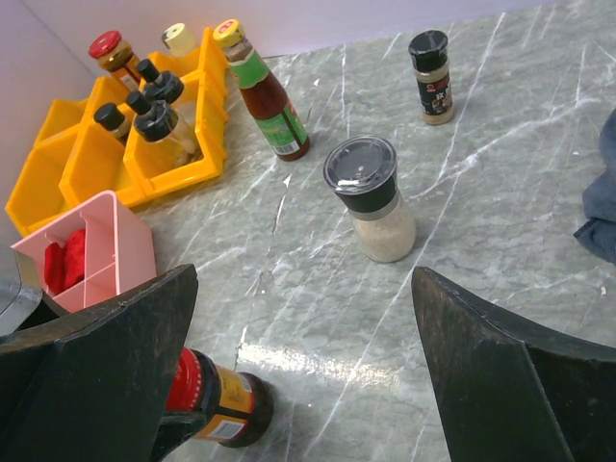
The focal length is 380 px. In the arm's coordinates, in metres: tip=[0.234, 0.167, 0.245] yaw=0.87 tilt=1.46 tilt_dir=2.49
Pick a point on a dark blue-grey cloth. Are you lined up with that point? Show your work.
Dark blue-grey cloth: pixel (598, 235)
Where the gripper would land if lowered vertically: (411, 386)
Offset right in the image ≈ 0.182 m
Offset up in the image ≈ 0.114 m
Image right, in the arm's axes = (cos(yaw), sin(yaw)) = (cos(0.87), sin(0.87)) = (0.645, 0.764)
Image up, in the arm's axes = (-sin(yaw), cos(yaw)) = (-0.764, 0.645)
Move = offset right × image right + offset up × image up = 0.182 × (0.645, 0.764) + 0.114 × (-0.764, 0.645) = (0.030, 0.213) m
New position = tip + move = (0.234, 0.167) + (0.030, 0.213) = (0.264, 0.380) m
Length of the move = √(0.030² + 0.213²) = 0.215 m
Lined up (within 0.02 m)? 0.215 ≥ 0.02, so no
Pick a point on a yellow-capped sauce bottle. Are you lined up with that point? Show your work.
Yellow-capped sauce bottle: pixel (264, 95)
Where the gripper would land if lowered vertically: (411, 386)
Offset right in the image ≈ -0.111 m
Offset up in the image ≈ 0.309 m
Image right, in the arm's axes = (cos(yaw), sin(yaw)) = (cos(0.87), sin(0.87)) = (0.645, 0.764)
Image up, in the arm's axes = (-sin(yaw), cos(yaw)) = (-0.764, 0.645)
Move = offset right × image right + offset up × image up = -0.111 × (0.645, 0.764) + 0.309 × (-0.764, 0.645) = (-0.308, 0.115) m
New position = tip + move = (0.234, 0.167) + (-0.308, 0.115) = (-0.074, 0.282) m
Length of the move = √((-0.308)² + 0.115²) = 0.329 m
Lined up (within 0.02 m)? 0.329 ≥ 0.02, so no
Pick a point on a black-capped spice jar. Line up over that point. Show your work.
Black-capped spice jar: pixel (428, 45)
Where the gripper would land if lowered vertically: (411, 386)
Offset right in the image ≈ 0.079 m
Offset up in the image ≈ 0.314 m
Image right, in the arm's axes = (cos(yaw), sin(yaw)) = (cos(0.87), sin(0.87)) = (0.645, 0.764)
Image up, in the arm's axes = (-sin(yaw), cos(yaw)) = (-0.764, 0.645)
Move = offset right × image right + offset up × image up = 0.079 × (0.645, 0.764) + 0.314 × (-0.764, 0.645) = (-0.189, 0.263) m
New position = tip + move = (0.234, 0.167) + (-0.189, 0.263) = (0.045, 0.430) m
Length of the move = √((-0.189)² + 0.263²) = 0.324 m
Lined up already (within 0.02 m)? 0.324 ≥ 0.02, so no
